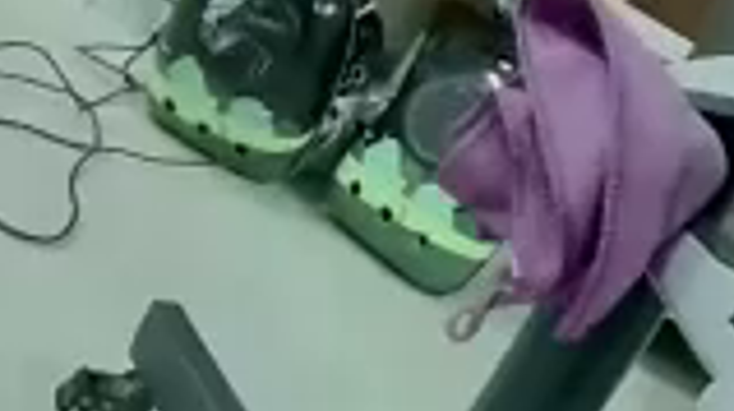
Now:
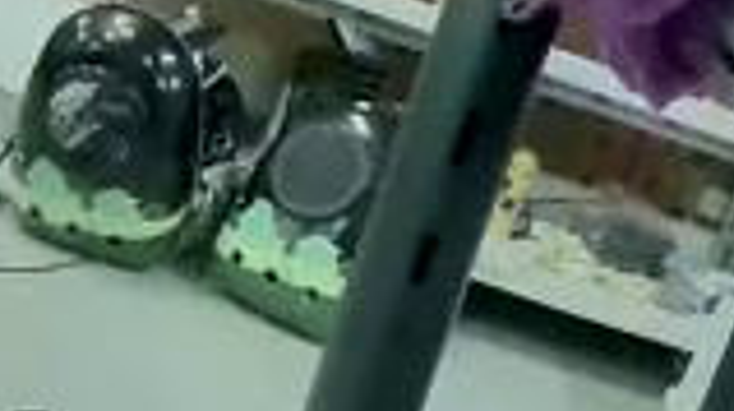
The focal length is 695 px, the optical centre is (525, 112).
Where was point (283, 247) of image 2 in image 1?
[403, 188]
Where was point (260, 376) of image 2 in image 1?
[367, 308]
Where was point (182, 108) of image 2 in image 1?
[332, 34]
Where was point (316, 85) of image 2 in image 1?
[449, 37]
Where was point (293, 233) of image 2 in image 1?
[415, 176]
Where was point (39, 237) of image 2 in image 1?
[168, 131]
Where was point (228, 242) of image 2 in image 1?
[348, 172]
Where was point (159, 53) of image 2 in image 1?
out of view
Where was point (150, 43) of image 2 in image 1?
out of view
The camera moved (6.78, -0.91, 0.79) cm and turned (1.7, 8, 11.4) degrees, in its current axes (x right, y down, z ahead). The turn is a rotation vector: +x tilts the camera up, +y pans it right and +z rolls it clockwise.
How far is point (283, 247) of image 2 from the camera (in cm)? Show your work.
Same point in image 1: (403, 188)
Lens distortion: too large to triangulate
Depth ≈ 106.6 cm
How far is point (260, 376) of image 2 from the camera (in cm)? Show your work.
Same point in image 1: (367, 308)
Lens distortion: too large to triangulate
Depth ≈ 89.9 cm
